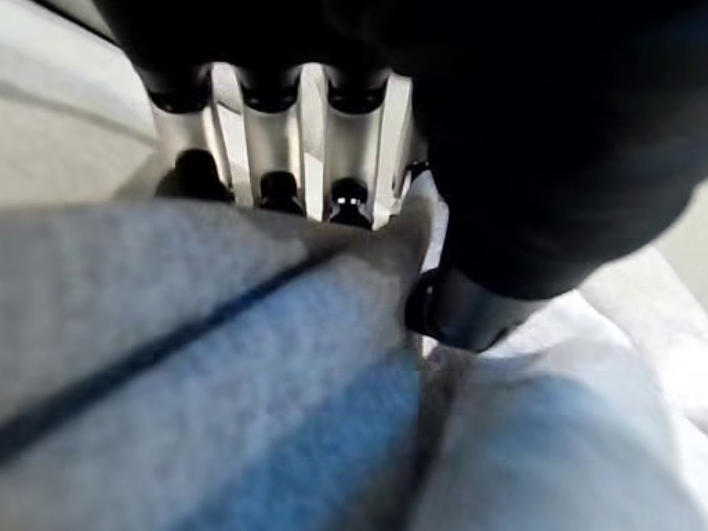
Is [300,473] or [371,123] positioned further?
[371,123]

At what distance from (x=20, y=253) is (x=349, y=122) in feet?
0.277

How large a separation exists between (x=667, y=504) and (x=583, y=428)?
0.063ft

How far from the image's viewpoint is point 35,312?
64 millimetres

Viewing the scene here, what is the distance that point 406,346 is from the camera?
0.322 ft

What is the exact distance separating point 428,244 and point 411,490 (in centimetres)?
6.3

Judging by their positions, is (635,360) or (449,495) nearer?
(449,495)

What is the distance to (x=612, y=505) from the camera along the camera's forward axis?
6.9 centimetres

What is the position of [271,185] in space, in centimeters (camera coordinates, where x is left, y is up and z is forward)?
(2.6, 2.5, 13.4)

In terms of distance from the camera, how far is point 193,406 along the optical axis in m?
0.067

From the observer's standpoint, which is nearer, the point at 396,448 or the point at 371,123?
the point at 396,448

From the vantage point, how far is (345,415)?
7.8 cm

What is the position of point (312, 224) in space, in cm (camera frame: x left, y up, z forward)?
(1.0, 1.0, 10.6)

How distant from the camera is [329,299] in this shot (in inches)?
3.60

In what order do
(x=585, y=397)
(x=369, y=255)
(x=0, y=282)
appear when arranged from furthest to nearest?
(x=369, y=255)
(x=585, y=397)
(x=0, y=282)

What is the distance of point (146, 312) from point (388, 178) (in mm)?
186

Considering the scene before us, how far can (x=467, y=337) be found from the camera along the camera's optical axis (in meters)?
0.100

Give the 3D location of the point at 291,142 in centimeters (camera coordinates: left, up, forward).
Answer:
(1.8, 3.6, 12.7)

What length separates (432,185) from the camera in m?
0.144

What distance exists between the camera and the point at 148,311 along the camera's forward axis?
2.89 inches

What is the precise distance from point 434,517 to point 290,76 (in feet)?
0.309

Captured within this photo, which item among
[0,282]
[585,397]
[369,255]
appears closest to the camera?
[0,282]
